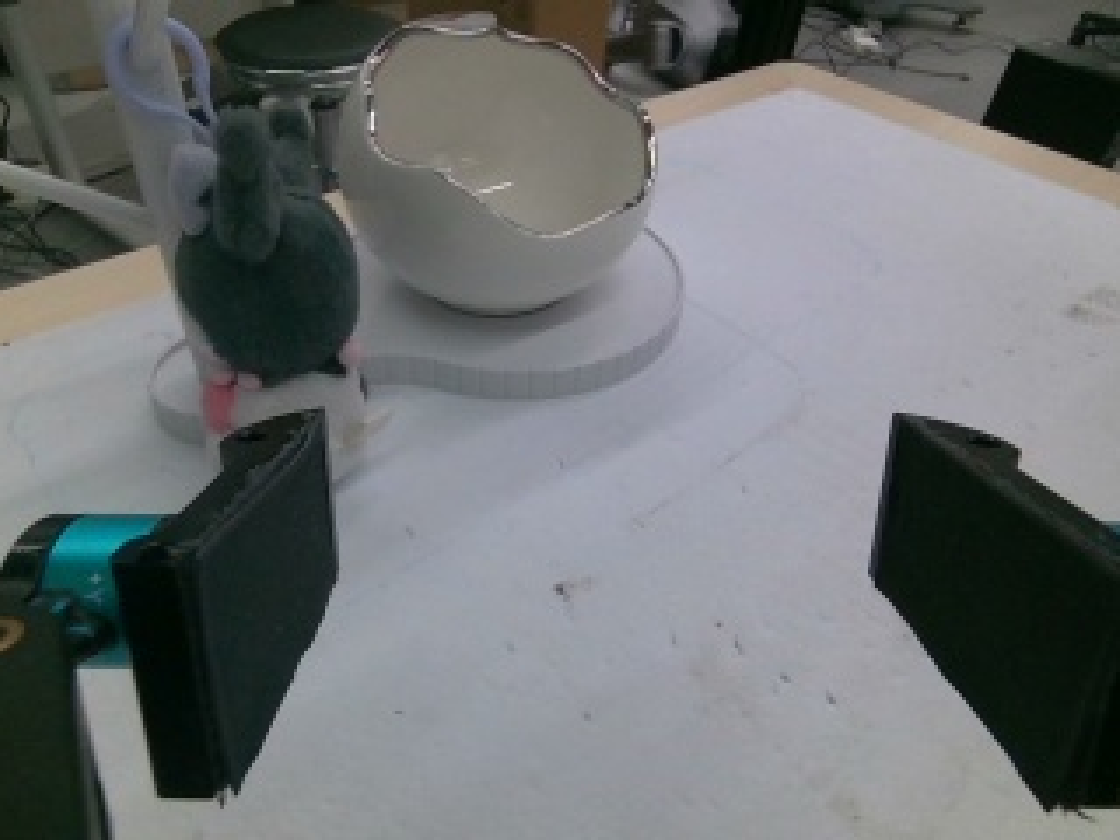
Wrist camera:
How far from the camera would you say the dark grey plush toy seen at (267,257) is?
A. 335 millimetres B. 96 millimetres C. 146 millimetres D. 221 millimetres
D.
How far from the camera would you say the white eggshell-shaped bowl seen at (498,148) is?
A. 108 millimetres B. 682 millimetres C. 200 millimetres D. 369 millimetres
D.
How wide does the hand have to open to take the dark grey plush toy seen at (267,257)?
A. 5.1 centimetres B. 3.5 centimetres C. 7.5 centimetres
A.
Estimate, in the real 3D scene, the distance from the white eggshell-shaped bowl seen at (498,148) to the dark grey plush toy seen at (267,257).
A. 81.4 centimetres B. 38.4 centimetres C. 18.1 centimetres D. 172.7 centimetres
C.
